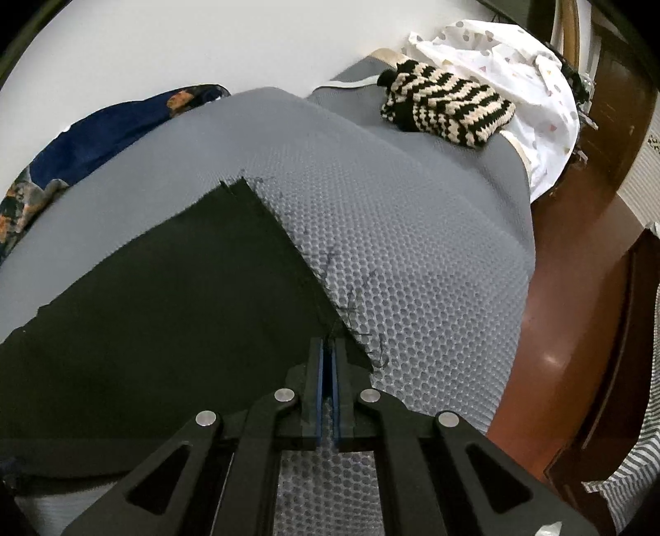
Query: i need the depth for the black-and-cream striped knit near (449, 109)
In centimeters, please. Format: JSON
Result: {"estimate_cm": 34.4}
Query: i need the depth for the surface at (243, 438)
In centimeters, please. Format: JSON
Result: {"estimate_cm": 6.3}
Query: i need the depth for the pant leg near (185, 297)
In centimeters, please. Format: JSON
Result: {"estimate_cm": 15.1}
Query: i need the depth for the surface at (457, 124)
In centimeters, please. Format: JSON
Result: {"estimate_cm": 35.0}
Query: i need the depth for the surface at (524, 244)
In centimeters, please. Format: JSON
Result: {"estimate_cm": 32.3}
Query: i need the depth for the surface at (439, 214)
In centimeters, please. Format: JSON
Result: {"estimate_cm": 19.2}
